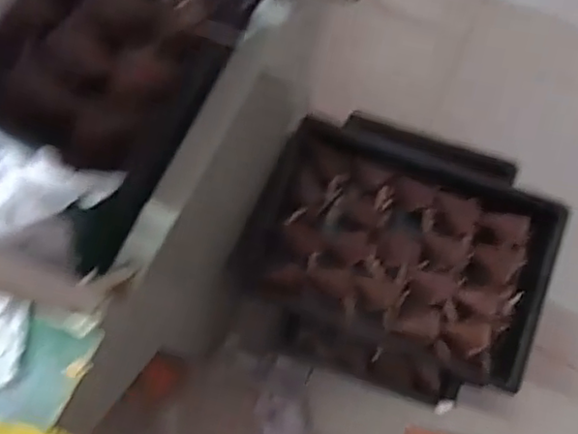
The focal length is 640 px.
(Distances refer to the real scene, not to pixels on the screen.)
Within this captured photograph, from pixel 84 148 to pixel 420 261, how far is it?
582 millimetres

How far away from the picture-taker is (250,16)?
652mm

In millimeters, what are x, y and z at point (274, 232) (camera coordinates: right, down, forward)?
(-23, 25, 1002)

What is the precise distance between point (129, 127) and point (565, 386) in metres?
1.08

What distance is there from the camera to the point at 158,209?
2.260 feet

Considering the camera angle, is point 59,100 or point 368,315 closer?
point 59,100

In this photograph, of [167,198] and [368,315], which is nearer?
[167,198]

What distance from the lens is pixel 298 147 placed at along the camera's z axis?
1.04 metres

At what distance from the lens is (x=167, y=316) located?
85.1 centimetres

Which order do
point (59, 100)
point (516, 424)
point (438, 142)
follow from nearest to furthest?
point (59, 100), point (438, 142), point (516, 424)

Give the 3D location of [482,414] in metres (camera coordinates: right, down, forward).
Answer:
(0.413, 0.420, 1.373)

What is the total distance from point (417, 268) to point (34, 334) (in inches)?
23.99

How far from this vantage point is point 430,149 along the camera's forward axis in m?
1.12

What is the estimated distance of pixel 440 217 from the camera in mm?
1027

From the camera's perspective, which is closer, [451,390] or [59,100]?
[59,100]

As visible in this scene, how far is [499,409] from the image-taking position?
1366 mm

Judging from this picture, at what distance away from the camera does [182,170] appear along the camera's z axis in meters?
0.70

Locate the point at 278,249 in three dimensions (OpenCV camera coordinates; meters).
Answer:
(-0.016, 0.050, 1.000)

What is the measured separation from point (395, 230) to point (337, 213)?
0.10m

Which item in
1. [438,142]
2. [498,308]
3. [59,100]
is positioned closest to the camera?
[59,100]

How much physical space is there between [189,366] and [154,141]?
596 mm

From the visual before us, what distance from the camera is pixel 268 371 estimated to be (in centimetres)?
119.4

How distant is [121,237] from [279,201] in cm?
37.8
